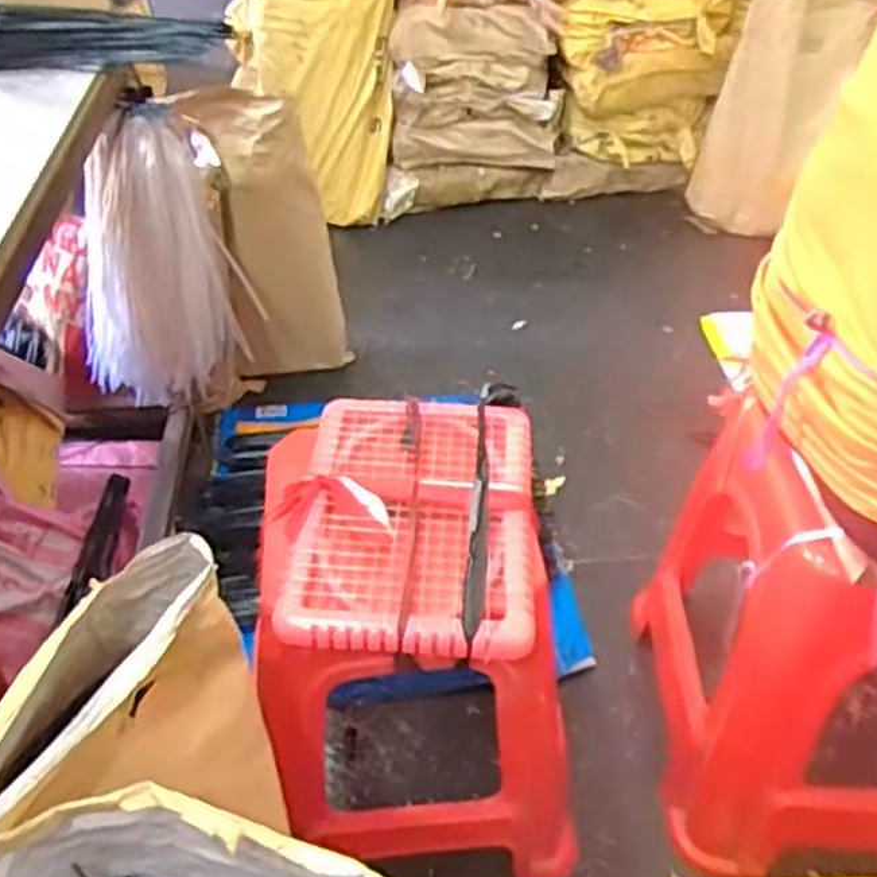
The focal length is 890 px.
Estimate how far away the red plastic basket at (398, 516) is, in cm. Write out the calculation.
Edge pixels: (264, 531), (536, 531)
Real size ≈ 27.9 cm
Size in the image = 536 − 264 = 272 px
Distance = focal length × real size / size in the image = 890 × 27.9 / 272 = 91.3 cm
